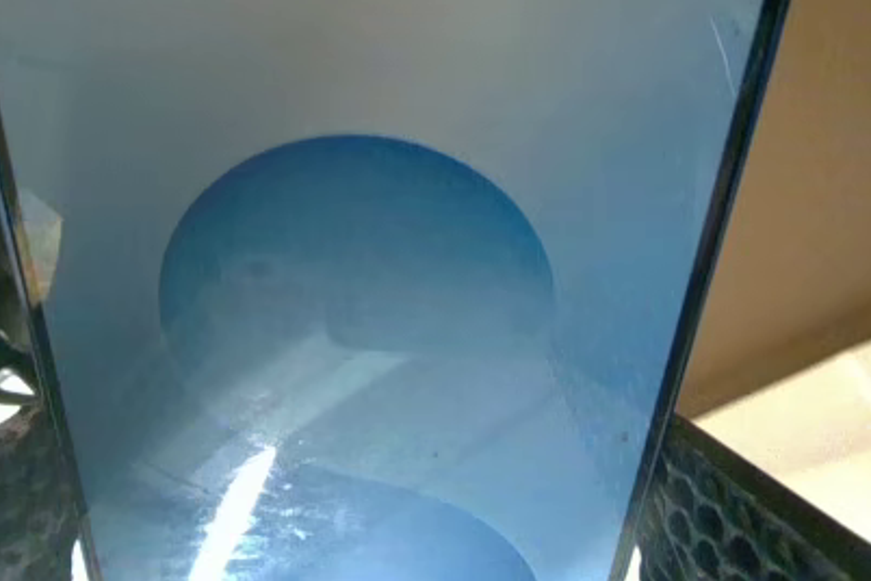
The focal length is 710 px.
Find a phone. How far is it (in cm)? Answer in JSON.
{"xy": [371, 44], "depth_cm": 6.5}
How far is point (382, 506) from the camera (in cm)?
8.8
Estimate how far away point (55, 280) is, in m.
0.08
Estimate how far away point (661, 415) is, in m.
0.08
